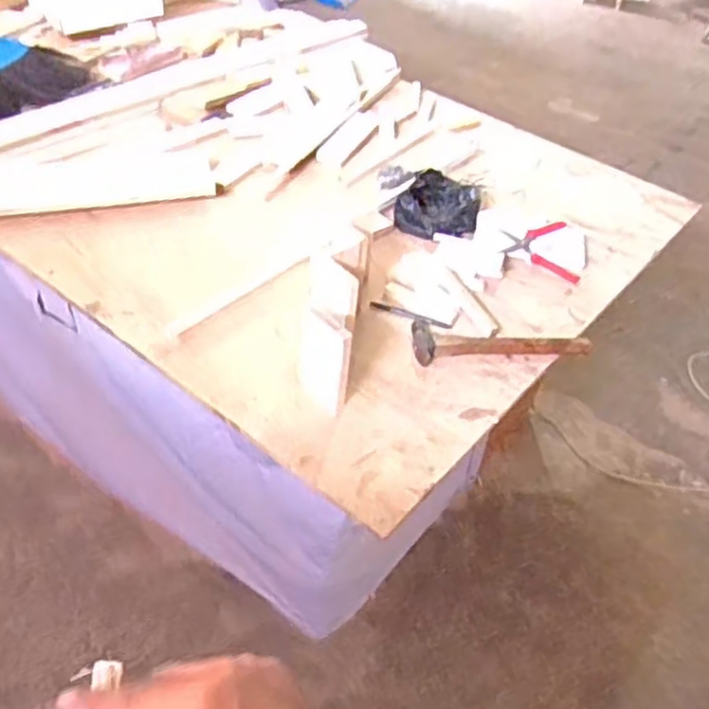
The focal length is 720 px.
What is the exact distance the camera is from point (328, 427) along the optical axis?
3.407 feet

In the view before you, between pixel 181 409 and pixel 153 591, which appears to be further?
pixel 153 591

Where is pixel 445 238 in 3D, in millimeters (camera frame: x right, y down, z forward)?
(170, -218, 1346)

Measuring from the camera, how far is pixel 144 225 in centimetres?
133.2

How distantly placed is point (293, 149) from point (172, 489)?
79.2 cm

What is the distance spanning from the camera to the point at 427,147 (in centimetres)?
159.2

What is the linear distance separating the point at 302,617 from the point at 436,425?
0.671 m

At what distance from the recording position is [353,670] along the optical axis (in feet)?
4.828

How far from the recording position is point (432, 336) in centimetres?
116.0

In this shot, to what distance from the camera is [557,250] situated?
135.2 centimetres

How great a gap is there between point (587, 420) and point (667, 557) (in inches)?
17.30

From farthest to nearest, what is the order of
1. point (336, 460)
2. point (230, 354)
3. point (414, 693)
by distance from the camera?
1. point (414, 693)
2. point (230, 354)
3. point (336, 460)

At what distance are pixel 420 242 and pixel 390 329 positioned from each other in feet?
0.790

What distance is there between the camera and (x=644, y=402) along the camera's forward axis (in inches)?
84.65

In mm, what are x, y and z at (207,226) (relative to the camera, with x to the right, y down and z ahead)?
(-277, -242, 1349)

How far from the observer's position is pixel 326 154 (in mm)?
1533

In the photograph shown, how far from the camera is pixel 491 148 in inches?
63.90

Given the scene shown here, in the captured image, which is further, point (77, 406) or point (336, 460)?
point (77, 406)

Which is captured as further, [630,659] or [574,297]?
[630,659]

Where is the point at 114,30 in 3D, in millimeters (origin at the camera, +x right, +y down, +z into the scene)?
(-599, -806, 1787)

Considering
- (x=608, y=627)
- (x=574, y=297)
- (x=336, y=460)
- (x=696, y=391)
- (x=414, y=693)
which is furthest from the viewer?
(x=696, y=391)

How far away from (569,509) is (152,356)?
119.6cm

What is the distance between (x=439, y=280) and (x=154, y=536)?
911mm
